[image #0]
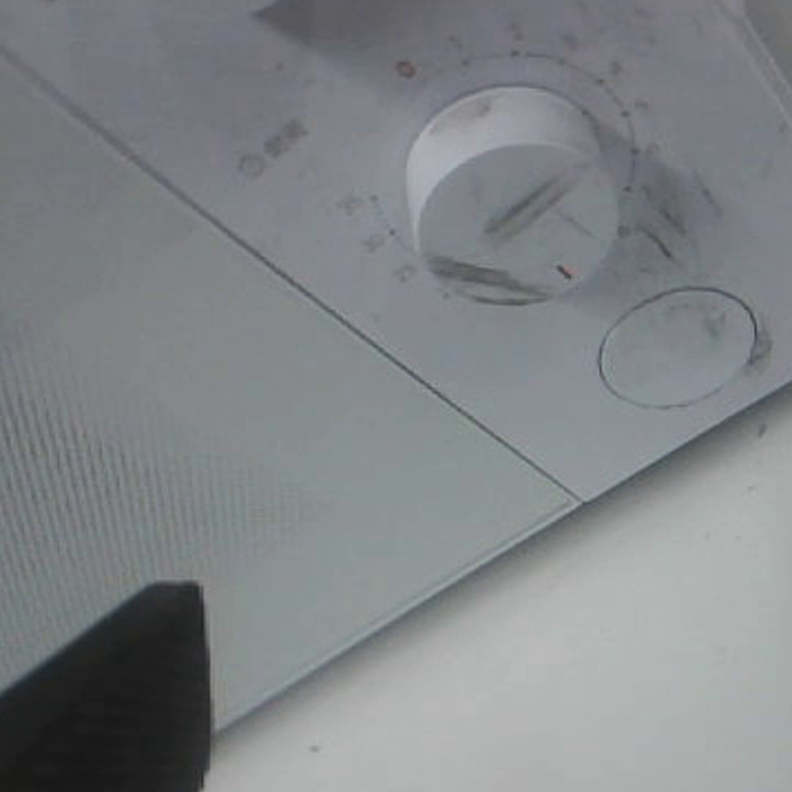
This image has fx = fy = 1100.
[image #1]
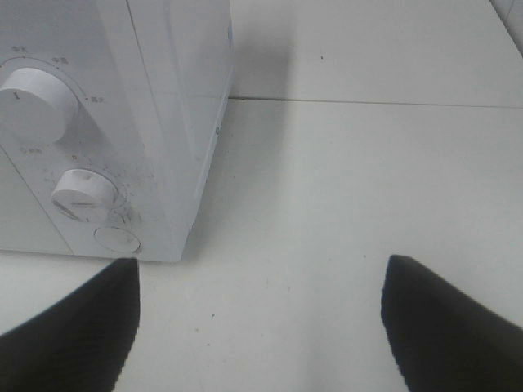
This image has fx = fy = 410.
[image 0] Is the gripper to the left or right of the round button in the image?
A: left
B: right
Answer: A
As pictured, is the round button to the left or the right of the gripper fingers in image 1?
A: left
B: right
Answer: A
